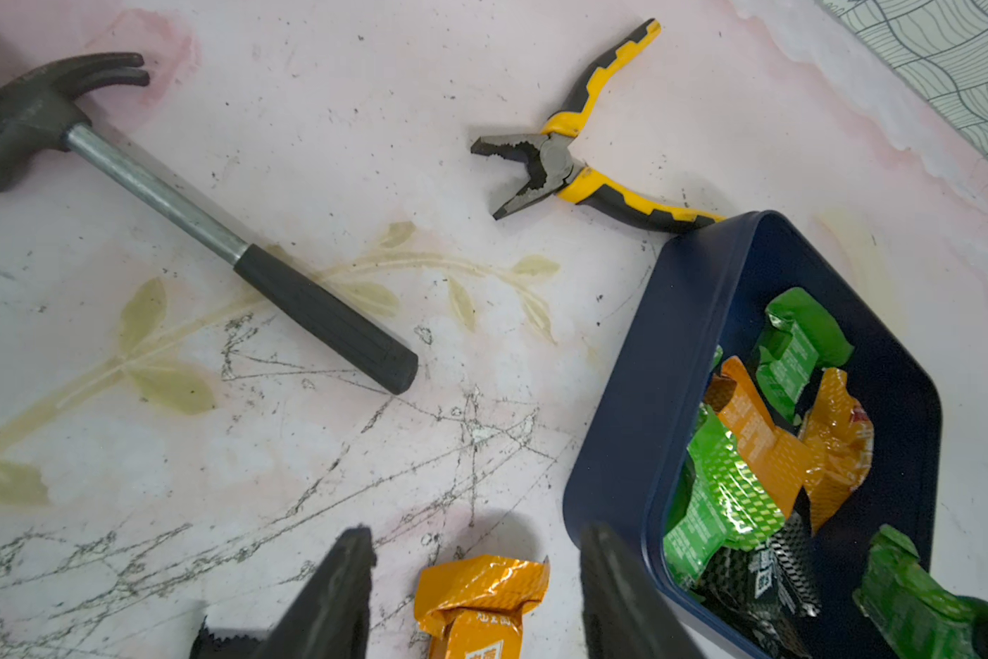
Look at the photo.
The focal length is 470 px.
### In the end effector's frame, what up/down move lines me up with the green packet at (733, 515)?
9.5 centimeters down

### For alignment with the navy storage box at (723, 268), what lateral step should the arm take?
12.1 centimeters right

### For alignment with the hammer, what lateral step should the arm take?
14.4 centimeters left

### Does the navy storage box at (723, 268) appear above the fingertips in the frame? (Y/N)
Y

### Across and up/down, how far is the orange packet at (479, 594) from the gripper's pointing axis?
0.1 centimeters right, 9.9 centimeters down

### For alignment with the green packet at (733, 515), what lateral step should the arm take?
11.6 centimeters right

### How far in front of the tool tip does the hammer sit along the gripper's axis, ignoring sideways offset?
9.9 centimeters

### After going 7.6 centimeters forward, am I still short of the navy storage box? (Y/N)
Y

